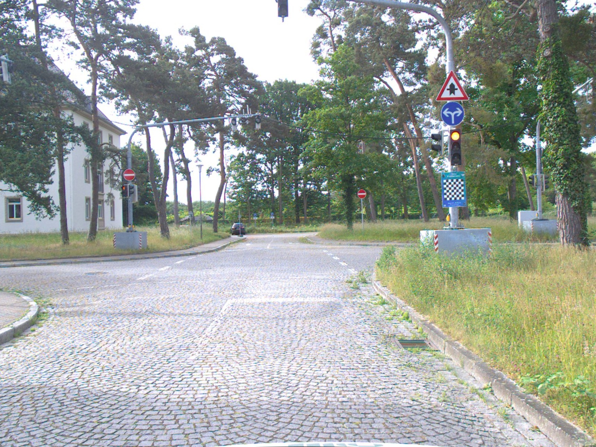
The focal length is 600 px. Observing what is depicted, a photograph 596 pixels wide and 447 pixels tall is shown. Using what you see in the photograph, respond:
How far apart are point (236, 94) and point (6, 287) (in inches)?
1782

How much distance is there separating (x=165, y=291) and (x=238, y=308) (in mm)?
4272

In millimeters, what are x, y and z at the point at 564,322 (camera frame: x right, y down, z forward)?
(2692, 952, 6047)

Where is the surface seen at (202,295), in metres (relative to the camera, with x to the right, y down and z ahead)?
(-2.05, 1.46, 12.86)

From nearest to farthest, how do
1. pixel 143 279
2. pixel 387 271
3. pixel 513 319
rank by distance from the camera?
pixel 513 319, pixel 387 271, pixel 143 279

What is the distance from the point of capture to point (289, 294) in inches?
493

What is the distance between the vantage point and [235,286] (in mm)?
14325

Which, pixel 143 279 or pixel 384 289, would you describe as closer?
pixel 384 289

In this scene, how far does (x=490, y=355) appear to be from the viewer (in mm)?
6438

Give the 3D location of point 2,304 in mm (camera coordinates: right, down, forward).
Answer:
(-6227, 1623, 12729)

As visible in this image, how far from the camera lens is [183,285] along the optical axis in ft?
50.2

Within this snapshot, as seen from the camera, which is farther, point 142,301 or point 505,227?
point 505,227

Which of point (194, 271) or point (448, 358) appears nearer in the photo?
point (448, 358)

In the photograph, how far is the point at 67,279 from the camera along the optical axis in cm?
1849

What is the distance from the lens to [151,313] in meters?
10.5

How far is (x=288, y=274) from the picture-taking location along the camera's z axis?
1709 centimetres

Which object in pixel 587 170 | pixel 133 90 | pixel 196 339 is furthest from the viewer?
pixel 133 90

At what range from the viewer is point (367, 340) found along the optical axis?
7.74 metres

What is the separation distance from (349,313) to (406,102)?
36514mm

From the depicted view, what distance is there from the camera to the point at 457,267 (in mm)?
11616

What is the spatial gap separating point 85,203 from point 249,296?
49603 mm

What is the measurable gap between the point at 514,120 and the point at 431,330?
118 feet

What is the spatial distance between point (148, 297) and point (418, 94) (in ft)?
112
